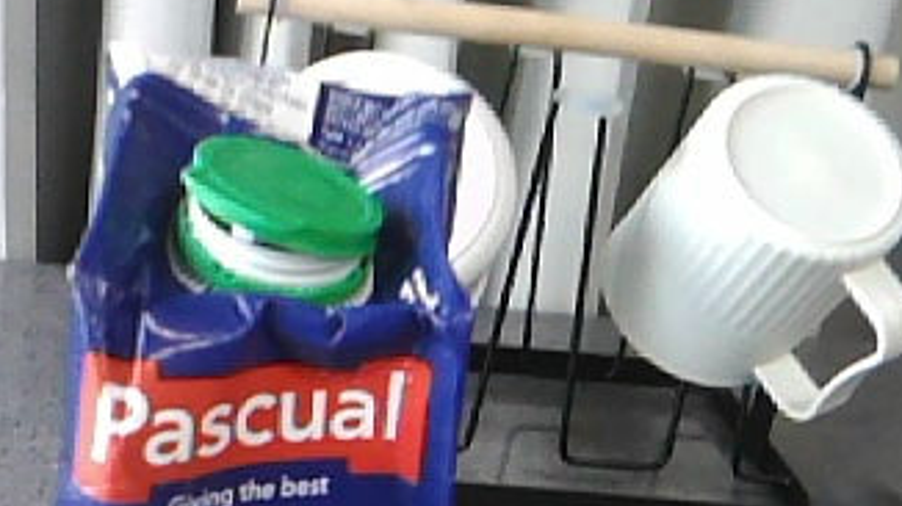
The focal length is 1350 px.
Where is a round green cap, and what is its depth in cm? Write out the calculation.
Position in the image: (289, 197)
Edge pixels: (191, 161), (377, 231)
Size in pixels = √((377 − 191)² + (231 − 161)²) = 199 px
True size ≈ 2.9 cm
Depth = focal length × true size ÷ size in pixels = 1350 × 2.9 ÷ 199 = 19.7 cm
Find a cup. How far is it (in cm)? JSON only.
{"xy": [776, 211], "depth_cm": 43.6}
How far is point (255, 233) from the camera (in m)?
0.19
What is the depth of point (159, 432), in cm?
18.4
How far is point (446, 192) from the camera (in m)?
0.22
